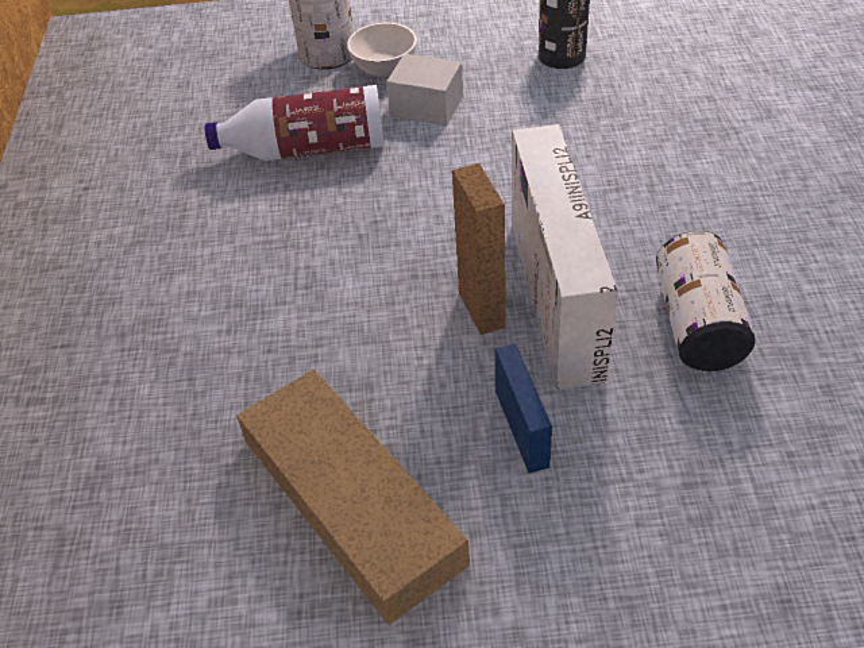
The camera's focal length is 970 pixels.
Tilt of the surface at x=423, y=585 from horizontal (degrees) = 90
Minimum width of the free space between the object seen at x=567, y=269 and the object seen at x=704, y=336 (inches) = 2.5
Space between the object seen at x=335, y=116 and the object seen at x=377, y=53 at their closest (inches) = 2.7
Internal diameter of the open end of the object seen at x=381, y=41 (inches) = 3.2
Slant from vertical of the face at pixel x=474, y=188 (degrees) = 90
